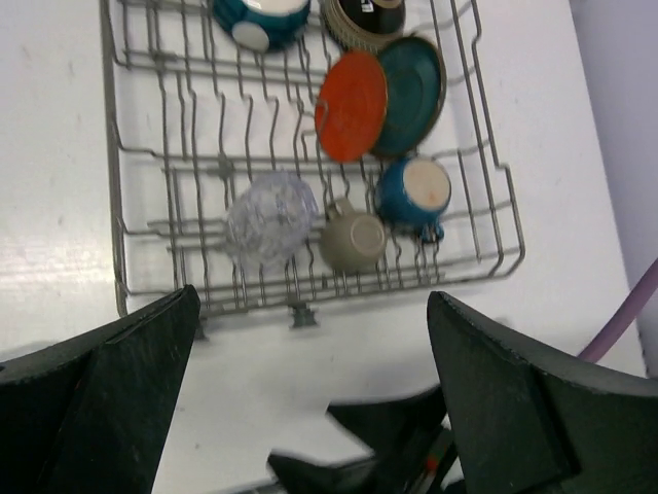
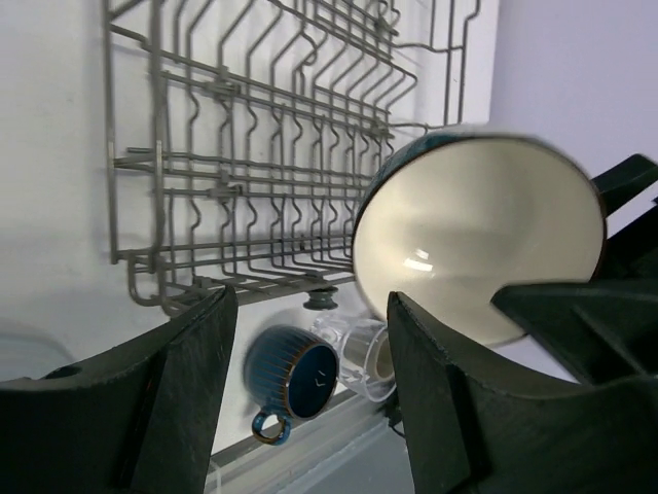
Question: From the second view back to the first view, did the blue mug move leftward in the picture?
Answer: no

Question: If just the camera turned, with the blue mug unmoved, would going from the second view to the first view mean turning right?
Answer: no

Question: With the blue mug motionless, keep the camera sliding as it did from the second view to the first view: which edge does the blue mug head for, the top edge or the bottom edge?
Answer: the top edge

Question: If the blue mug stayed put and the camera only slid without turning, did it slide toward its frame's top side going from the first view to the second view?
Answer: yes

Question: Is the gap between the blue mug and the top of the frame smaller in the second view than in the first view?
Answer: no

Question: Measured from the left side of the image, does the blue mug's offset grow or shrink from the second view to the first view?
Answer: grow

